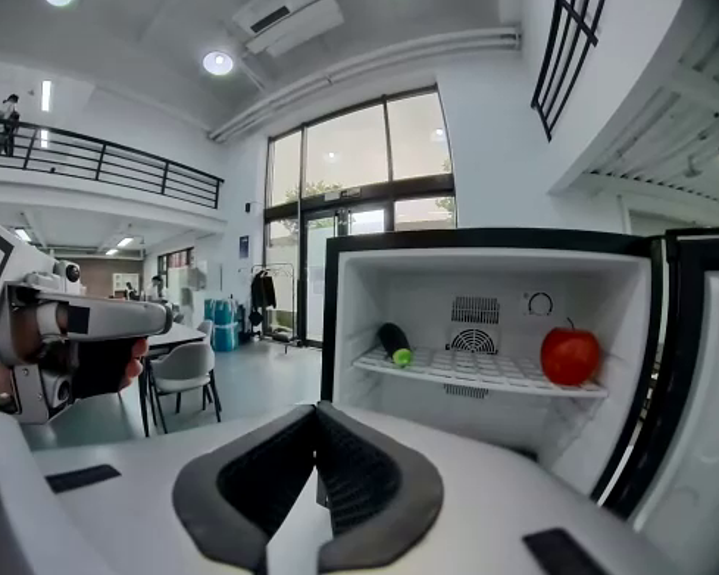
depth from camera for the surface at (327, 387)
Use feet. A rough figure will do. 1
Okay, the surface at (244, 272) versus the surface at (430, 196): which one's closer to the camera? surface at (430, 196)
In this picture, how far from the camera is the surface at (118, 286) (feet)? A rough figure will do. 13
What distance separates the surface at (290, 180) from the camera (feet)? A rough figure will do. 13
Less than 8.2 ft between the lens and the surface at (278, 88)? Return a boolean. false
